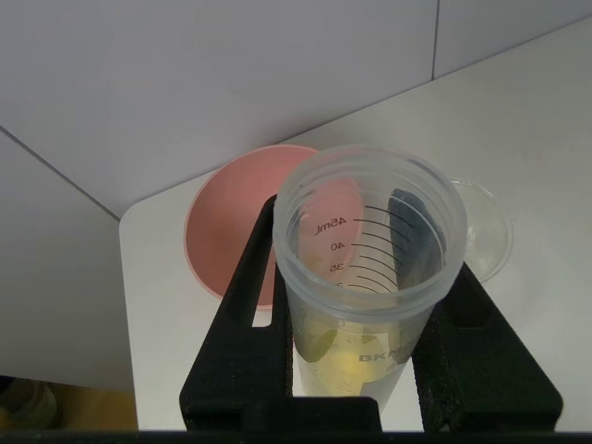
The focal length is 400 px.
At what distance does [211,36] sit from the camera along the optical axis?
32.4 cm

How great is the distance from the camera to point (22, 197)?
39.7 centimetres

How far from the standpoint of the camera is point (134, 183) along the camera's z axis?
437mm

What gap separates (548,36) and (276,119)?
328 millimetres

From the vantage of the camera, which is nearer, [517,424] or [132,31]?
[517,424]

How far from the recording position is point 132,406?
1.161 metres

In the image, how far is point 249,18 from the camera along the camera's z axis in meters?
0.322

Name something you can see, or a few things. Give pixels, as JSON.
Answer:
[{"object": "beaker", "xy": [353, 345]}, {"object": "tube", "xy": [367, 259]}]

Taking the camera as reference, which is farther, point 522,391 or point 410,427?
point 410,427

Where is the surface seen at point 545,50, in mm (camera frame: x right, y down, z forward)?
(281, -193, 434)

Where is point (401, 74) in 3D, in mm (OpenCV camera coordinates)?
(116, -161, 428)

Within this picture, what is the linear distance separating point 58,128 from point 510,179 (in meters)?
0.416

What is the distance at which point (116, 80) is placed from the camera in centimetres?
33.0

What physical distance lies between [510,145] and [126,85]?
0.364 meters

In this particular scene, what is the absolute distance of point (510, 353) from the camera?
0.234 ft

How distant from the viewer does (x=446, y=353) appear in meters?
0.072

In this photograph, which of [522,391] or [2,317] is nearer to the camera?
[522,391]

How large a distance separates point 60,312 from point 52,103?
0.400 m
